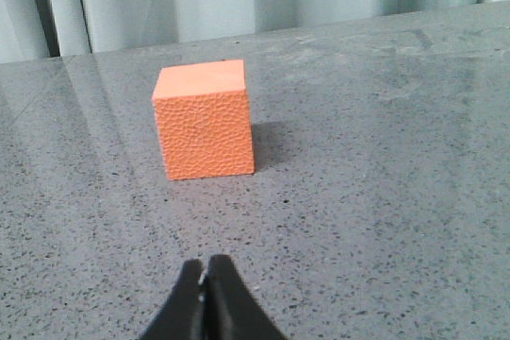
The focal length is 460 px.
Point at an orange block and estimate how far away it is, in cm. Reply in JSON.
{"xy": [202, 131], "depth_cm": 29.3}
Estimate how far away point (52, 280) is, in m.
0.239
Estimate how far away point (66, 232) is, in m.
0.274
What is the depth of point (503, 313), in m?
0.187
